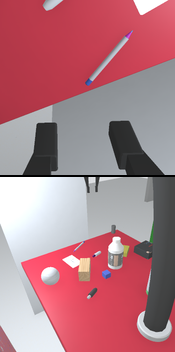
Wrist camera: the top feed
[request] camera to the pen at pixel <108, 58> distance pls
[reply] 15 in
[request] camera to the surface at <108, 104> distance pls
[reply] 40 in
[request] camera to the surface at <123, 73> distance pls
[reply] 16 in
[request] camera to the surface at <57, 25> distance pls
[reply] 14 in
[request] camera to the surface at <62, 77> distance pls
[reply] 16 in
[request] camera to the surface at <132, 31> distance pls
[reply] 15 in
